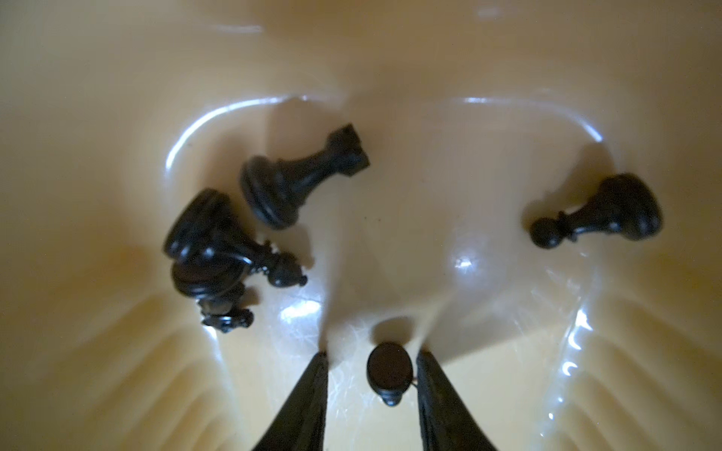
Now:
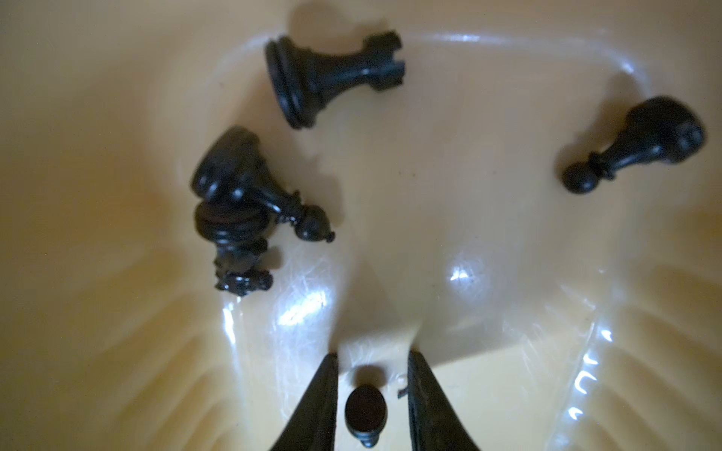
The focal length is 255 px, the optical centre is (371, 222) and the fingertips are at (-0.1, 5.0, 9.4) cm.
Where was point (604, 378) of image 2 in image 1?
[587, 365]
